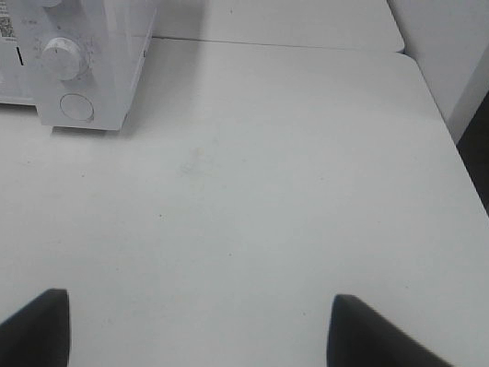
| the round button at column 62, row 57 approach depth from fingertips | 35.8 cm. |
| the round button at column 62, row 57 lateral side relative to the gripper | Left. |
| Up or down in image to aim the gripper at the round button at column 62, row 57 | Up. |
